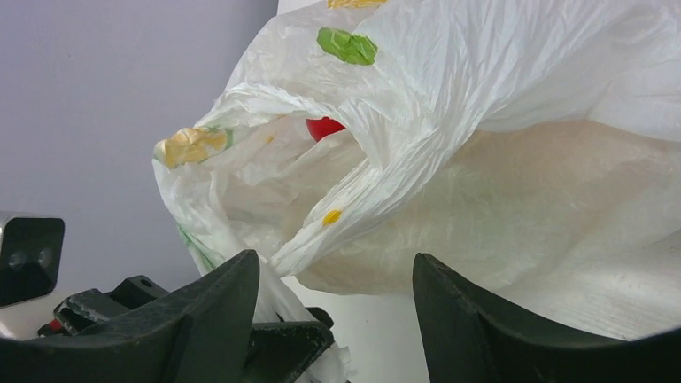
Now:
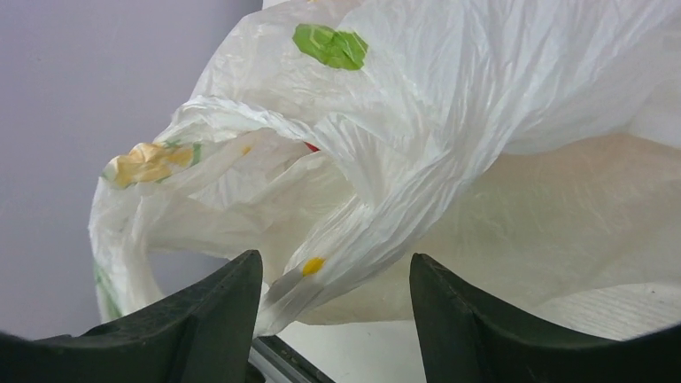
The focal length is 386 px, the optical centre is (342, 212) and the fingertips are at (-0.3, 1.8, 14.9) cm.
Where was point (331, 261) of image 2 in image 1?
[346, 213]
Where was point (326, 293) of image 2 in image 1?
[341, 239]
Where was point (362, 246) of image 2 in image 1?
[371, 201]
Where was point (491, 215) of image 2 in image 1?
[480, 193]
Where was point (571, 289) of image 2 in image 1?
[546, 266]
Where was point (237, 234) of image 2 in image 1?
[269, 205]
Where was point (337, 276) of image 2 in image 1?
[350, 224]
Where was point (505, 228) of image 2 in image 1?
[491, 205]
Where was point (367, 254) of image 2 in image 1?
[374, 207]
